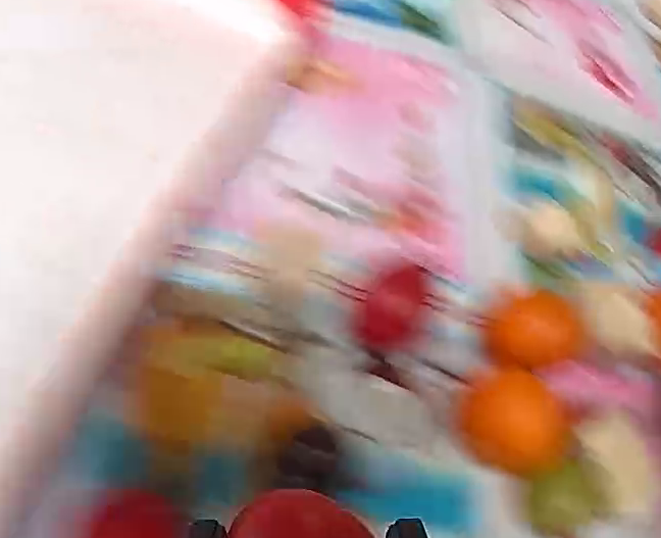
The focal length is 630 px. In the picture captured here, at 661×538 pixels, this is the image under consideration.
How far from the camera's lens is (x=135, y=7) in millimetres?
268

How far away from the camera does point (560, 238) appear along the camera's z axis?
0.838 ft

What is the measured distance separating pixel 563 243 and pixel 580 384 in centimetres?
6.1

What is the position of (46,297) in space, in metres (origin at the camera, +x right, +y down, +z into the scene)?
(-0.091, 0.007, 0.189)

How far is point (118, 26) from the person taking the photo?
10.21 inches

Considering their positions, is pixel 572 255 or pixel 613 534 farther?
pixel 572 255

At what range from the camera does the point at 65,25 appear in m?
0.250

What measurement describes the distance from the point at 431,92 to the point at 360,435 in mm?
179

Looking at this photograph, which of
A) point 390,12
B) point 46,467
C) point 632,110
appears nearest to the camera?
point 46,467

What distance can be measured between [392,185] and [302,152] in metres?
0.040

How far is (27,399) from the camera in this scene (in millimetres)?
170

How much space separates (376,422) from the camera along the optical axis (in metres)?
0.206

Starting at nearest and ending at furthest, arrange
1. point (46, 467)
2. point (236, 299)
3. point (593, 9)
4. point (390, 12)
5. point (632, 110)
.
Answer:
point (46, 467) → point (236, 299) → point (390, 12) → point (632, 110) → point (593, 9)

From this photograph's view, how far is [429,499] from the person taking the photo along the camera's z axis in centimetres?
19.7

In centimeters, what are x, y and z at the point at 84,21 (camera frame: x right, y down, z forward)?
(-10.8, -11.6, 25.5)

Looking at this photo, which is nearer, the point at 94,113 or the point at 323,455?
the point at 323,455

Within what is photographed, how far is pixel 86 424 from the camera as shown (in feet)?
0.583

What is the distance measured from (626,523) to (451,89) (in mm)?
218

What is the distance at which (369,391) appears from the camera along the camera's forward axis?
0.211m

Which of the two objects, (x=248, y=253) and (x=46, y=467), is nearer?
(x=46, y=467)

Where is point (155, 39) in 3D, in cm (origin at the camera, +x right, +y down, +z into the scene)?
(-7.6, -10.5, 26.1)

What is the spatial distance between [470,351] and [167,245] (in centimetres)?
11.7

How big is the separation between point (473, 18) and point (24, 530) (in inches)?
13.60
